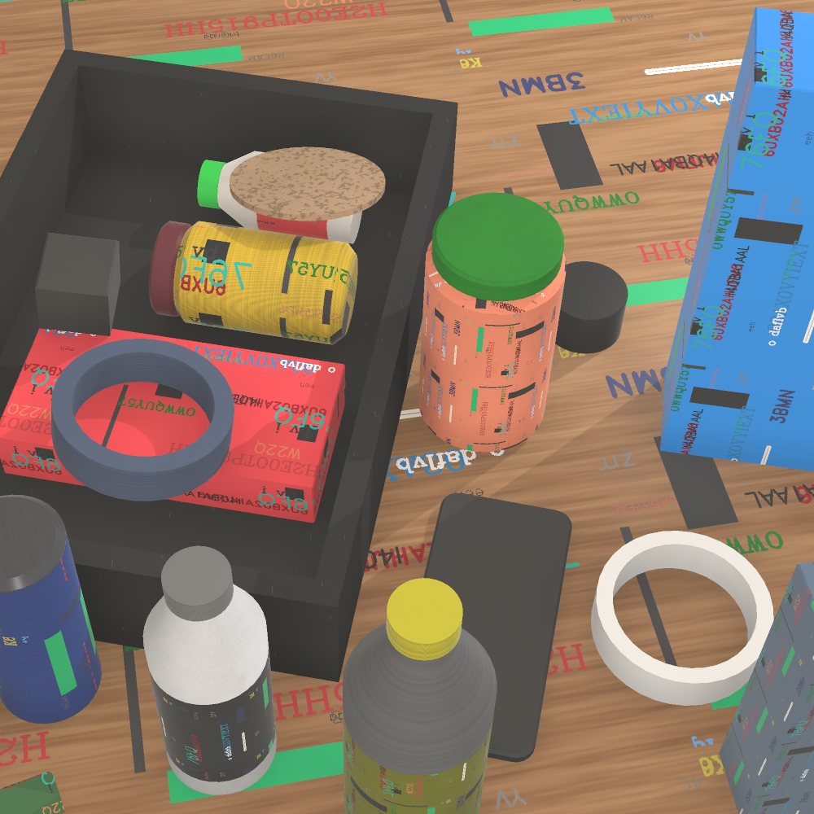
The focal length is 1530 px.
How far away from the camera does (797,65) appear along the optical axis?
0.698 metres

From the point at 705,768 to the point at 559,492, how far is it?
18.2cm

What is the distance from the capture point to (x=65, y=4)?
115.1cm

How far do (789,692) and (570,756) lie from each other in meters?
0.148

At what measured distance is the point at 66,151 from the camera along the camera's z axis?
99.4cm

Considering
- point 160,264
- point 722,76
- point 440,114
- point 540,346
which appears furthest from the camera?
point 722,76

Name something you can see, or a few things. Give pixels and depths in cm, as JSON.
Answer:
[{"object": "box", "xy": [167, 421], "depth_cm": 85.8}, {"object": "can", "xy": [42, 617], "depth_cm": 70.6}]

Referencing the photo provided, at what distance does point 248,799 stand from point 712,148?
1.859 feet

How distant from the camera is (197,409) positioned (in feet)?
2.835

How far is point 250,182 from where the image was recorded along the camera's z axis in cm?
93.6

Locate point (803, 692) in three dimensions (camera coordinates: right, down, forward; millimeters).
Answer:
(169, 122, 654)

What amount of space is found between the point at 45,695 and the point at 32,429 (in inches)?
6.47

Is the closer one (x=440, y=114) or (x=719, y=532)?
(x=719, y=532)

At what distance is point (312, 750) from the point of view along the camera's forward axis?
30.62 inches

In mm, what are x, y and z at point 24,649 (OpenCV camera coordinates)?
(-179, 114, 720)

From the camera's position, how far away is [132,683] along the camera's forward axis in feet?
2.620

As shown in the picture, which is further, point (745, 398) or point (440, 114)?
point (440, 114)

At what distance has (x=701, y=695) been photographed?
0.791 m
